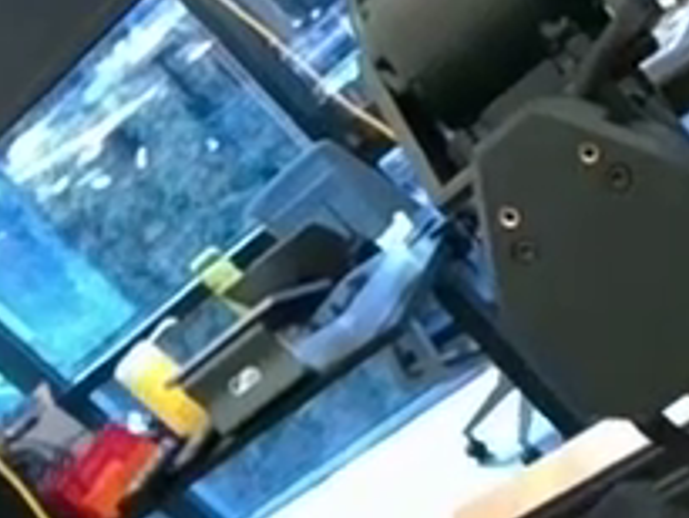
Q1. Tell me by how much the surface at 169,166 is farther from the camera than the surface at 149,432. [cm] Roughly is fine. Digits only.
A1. 113

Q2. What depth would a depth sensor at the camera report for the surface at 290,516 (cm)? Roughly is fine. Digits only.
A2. 404

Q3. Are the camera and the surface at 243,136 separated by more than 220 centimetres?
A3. Yes

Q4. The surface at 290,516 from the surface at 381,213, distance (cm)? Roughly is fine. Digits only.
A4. 188

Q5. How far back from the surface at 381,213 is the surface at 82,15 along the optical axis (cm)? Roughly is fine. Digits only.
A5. 110

